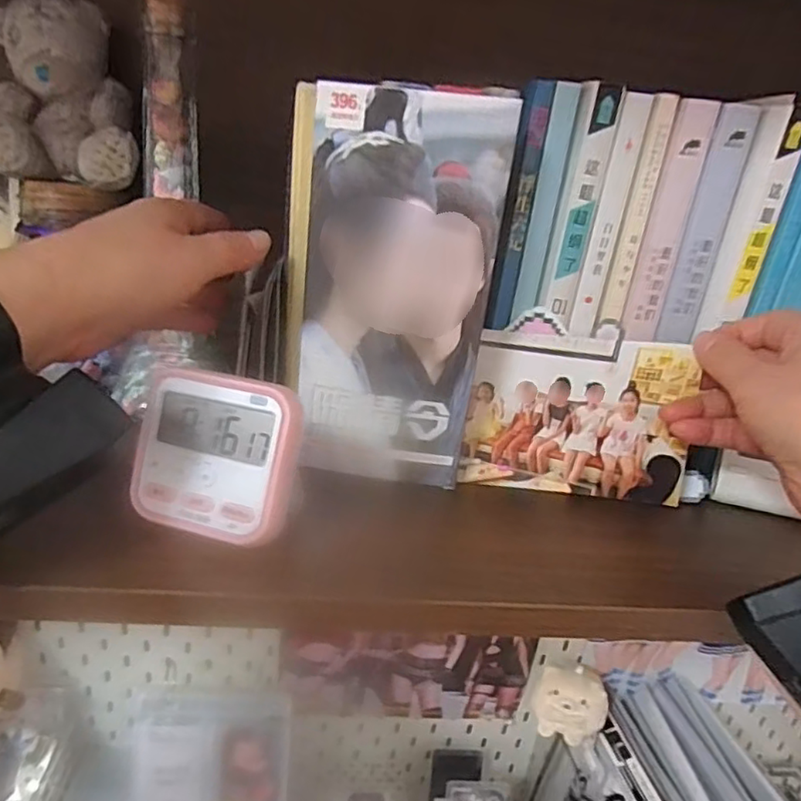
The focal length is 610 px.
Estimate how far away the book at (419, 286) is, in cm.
31.8
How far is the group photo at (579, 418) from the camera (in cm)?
34.7
